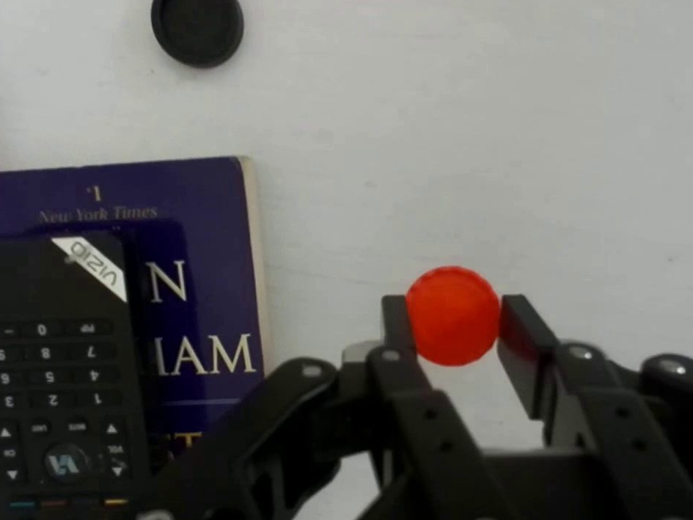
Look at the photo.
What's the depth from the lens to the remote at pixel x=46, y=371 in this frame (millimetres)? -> It's roughly 164 millimetres from the lens.
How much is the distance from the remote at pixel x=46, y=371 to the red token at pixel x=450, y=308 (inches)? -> Roughly 4.8 inches in a straight line.
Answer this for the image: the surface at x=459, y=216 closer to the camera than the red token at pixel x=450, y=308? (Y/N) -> N
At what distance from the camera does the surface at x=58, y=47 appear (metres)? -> About 0.204 metres from the camera.
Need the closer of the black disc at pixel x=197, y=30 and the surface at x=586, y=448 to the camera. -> It's the surface at x=586, y=448.
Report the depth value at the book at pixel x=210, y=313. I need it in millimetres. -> I'd estimate 184 millimetres.
